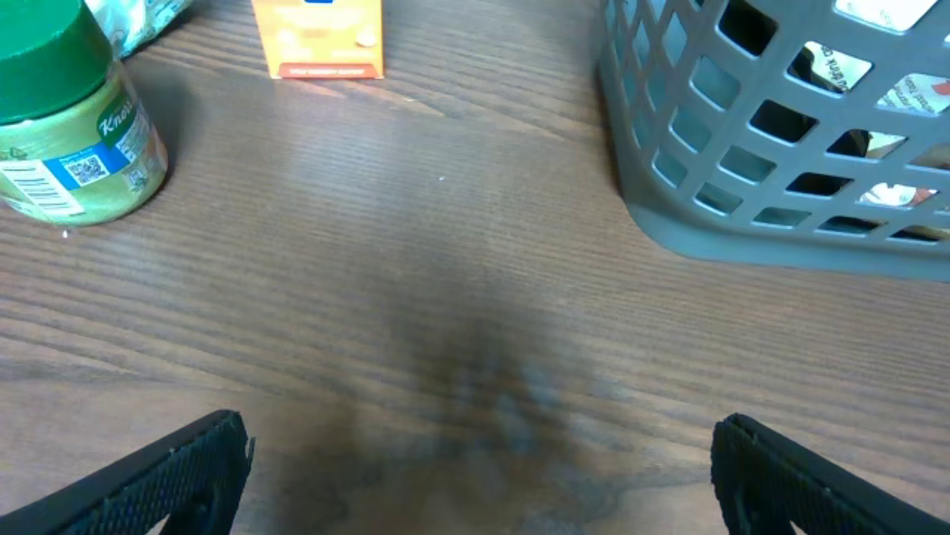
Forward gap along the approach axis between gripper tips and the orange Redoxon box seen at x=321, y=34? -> Around 23 cm to go.
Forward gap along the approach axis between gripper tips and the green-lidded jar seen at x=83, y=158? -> Around 12 cm to go.
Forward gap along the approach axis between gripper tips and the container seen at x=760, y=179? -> Around 14 cm to go.
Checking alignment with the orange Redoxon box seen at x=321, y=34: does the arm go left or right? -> It's left for the orange Redoxon box seen at x=321, y=34.
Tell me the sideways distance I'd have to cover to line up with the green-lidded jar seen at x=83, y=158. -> 16 cm to the left to line up with the green-lidded jar seen at x=83, y=158.
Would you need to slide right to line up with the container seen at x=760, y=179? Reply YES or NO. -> YES
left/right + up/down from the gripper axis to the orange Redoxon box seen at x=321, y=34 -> The sideways and vertical offset from the gripper's axis to the orange Redoxon box seen at x=321, y=34 is 9 cm to the left and 7 cm up.
